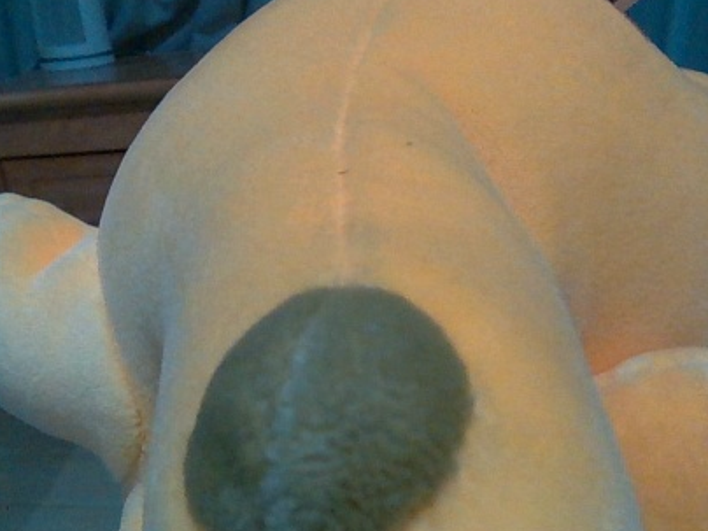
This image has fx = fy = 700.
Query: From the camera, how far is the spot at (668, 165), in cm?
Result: 11 cm.
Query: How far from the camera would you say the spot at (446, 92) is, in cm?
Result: 9 cm.
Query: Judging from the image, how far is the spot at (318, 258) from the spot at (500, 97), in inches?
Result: 2 in.
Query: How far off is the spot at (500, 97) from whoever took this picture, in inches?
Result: 4 in.
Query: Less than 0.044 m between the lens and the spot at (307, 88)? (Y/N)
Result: N.
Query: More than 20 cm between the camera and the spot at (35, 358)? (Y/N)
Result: N.
